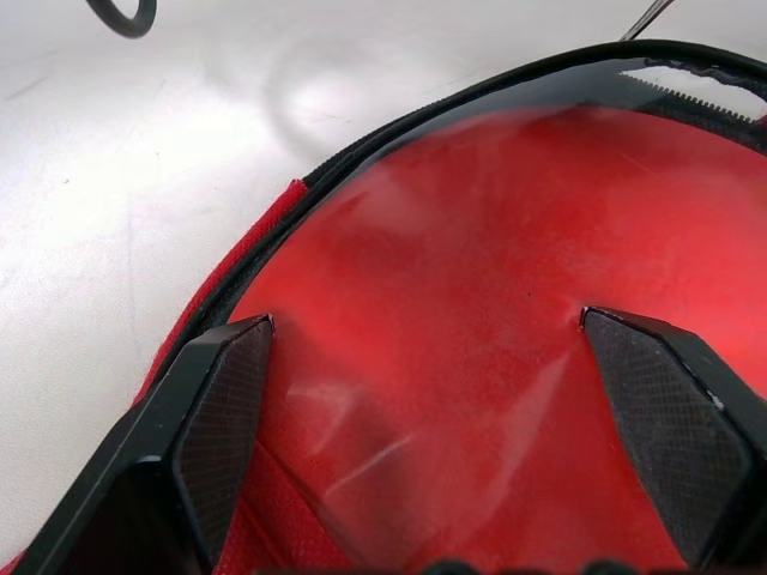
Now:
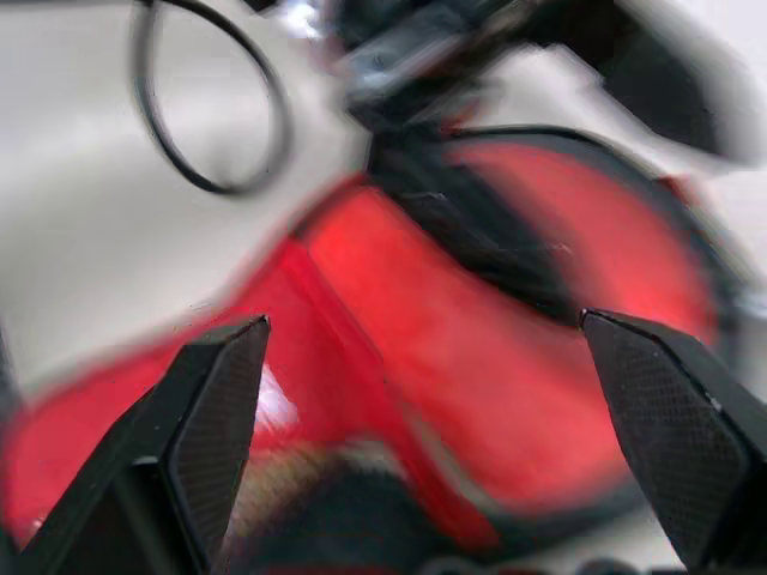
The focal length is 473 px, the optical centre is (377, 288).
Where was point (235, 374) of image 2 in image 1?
on the gripper
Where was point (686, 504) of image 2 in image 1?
on the gripper
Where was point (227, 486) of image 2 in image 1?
on the gripper
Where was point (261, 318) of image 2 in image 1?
on the gripper
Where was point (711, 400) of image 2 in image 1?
on the gripper
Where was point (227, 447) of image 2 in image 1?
on the gripper
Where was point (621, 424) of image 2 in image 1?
on the gripper
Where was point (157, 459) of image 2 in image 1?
on the gripper
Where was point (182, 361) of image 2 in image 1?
on the gripper
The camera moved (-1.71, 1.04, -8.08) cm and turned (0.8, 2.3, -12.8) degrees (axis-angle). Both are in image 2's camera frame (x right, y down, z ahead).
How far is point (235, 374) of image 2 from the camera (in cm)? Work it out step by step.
Same point in image 1: it moves with the camera, so can't triangulate
Depth: about 8.3 cm
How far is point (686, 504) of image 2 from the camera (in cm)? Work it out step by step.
Same point in image 1: it moves with the camera, so can't triangulate
Depth: about 7.0 cm
